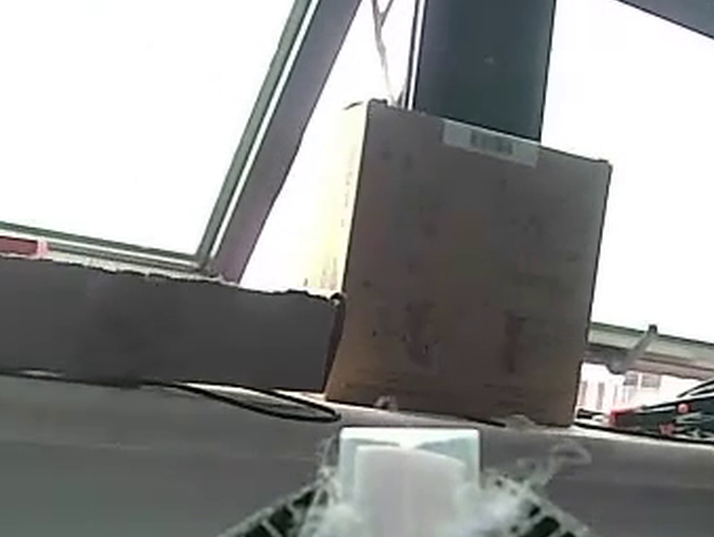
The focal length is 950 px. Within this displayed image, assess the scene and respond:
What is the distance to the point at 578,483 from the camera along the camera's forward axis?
2.036 ft

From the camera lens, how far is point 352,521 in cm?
11.9

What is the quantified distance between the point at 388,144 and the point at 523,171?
0.342 ft

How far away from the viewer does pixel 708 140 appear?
1306mm

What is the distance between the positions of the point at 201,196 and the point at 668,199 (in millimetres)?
685

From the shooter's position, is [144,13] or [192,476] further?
[144,13]

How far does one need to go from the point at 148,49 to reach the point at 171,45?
0.88 inches

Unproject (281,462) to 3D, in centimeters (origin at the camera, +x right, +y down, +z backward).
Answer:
(-4.1, 10.3, -50.1)

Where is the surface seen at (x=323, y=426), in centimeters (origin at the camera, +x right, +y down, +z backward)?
(-1.8, 8.5, -50.4)

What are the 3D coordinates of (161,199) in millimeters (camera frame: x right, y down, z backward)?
(-213, -75, -1055)

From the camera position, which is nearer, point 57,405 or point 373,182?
point 57,405

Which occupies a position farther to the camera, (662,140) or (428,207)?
(662,140)

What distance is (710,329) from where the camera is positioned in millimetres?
1646

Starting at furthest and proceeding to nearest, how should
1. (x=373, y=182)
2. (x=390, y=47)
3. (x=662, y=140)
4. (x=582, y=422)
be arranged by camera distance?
(x=662, y=140) > (x=390, y=47) > (x=582, y=422) > (x=373, y=182)

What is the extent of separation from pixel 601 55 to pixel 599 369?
588 millimetres

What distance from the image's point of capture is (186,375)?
468 mm

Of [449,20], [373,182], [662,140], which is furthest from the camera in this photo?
[662,140]

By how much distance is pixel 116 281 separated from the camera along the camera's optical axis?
1.483ft

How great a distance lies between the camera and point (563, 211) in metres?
0.665

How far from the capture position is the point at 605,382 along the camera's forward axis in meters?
1.549

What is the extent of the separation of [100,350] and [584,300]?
36.2cm

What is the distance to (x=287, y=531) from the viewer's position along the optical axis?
121mm

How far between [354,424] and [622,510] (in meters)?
0.238
